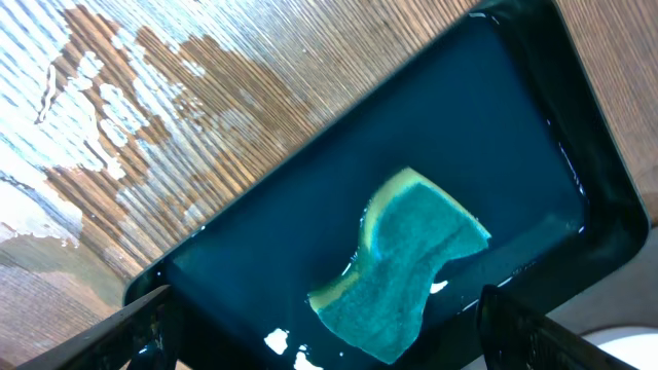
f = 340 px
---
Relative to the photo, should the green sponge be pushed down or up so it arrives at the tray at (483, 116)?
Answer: up
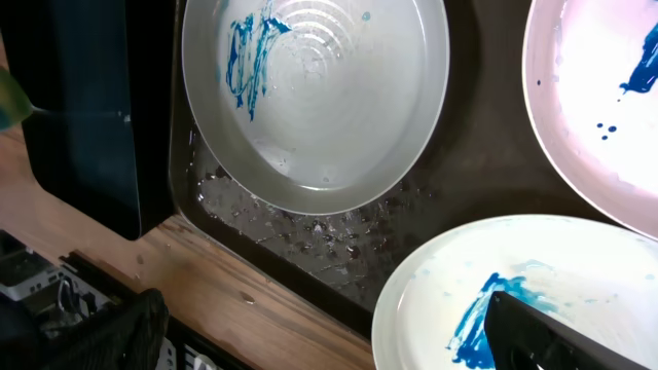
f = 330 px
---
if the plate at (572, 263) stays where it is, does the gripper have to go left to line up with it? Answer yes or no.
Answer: No
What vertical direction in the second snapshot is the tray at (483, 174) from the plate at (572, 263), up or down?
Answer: up
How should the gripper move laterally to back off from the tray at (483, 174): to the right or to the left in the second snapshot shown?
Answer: left
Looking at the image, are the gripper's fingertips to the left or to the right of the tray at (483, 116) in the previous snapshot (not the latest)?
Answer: left
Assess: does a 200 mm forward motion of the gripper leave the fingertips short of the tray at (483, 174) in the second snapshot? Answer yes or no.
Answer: No
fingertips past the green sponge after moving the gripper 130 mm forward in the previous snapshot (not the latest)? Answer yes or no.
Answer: Yes
